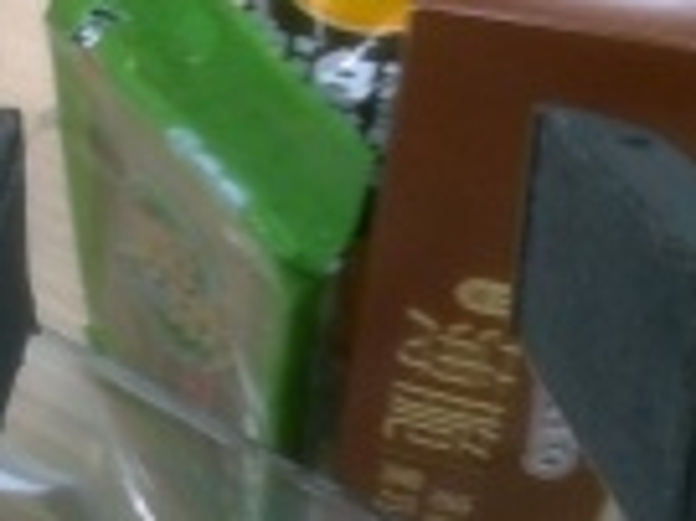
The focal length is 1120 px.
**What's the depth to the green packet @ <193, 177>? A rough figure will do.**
23 cm

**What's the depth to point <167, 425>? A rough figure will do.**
27 cm

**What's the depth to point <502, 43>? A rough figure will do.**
17 cm

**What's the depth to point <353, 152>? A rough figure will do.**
20 cm

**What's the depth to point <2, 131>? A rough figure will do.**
9 cm

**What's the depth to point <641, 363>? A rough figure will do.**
9 cm

